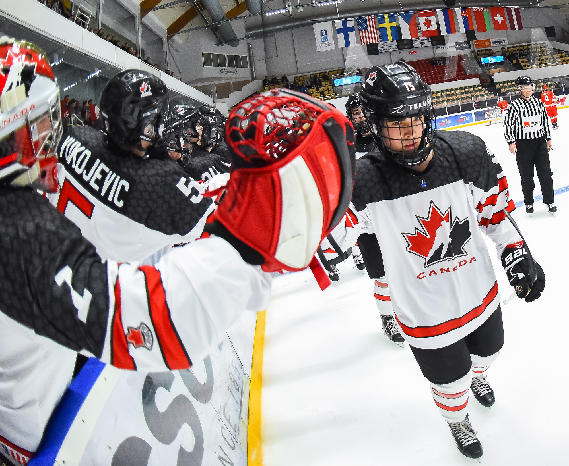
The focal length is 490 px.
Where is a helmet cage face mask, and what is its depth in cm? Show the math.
Position in the image: (405, 136)
Edge pixels: (371, 132), (435, 139)
Size in the image = √((435 - 371)² + (139 - 132)²) = 64 px
Real size ≈ 19.8 cm
Distance = focal length · real size / size in the image = 490 · 19.8 / 64 = 151.6 cm
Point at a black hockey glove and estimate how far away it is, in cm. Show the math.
Position in the image: (521, 272)
Edge pixels: (509, 245), (535, 299)
Size in the image = √((535 - 509)² + (299 - 245)²) = 60 px
Real size ≈ 19.4 cm
Distance = focal length · real size / size in the image = 490 · 19.4 / 60 = 158.4 cm
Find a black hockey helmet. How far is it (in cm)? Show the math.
Position in the image: (399, 106)
Edge pixels: (383, 64), (417, 163)
Size in the image = √((417 - 383)² + (163 - 64)²) = 105 px
Real size ≈ 32.2 cm
Distance = focal length · real size / size in the image = 490 · 32.2 / 105 = 150.3 cm
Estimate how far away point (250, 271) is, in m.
0.783
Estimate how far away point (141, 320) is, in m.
0.744
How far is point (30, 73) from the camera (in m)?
0.835
